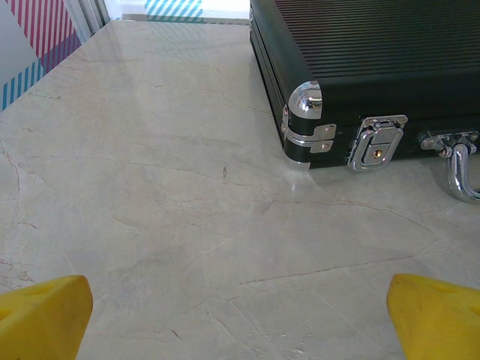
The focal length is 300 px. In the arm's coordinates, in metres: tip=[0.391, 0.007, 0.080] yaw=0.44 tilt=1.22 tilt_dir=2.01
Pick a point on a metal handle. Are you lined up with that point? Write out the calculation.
Metal handle: at (459, 166)
Going straight down, the gripper lands at: (238, 346)
Offset right in the image ≈ 0.136 m
Offset up in the image ≈ 0.089 m
Image right, in the arm's axes = (cos(yaw), sin(yaw)) = (cos(0.44), sin(0.44)) = (0.905, 0.426)
Image up, in the arm's axes = (-sin(yaw), cos(yaw)) = (-0.426, 0.905)
Move = offset right · image right + offset up · image up = 0.136 · (0.905, 0.426) + 0.089 · (-0.426, 0.905) = (0.085, 0.138) m
Target = tip + move = (0.391, 0.007) + (0.085, 0.138) = (0.476, 0.145) m
Length of the move = √(0.085² + 0.138²) = 0.162 m
Lined up (within 0.02 m)? 0.162 ≥ 0.02, so no
